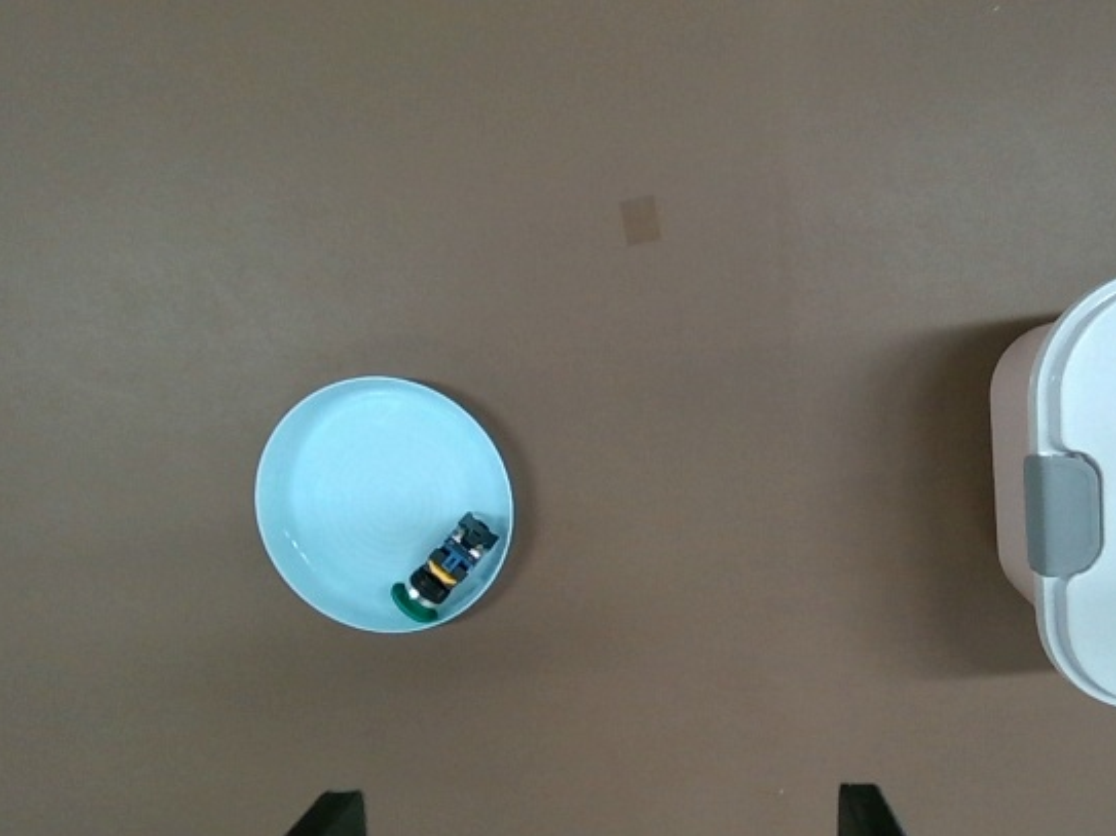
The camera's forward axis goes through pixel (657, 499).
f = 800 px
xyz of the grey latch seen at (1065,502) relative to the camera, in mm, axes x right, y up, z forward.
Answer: [211, -1, 411]
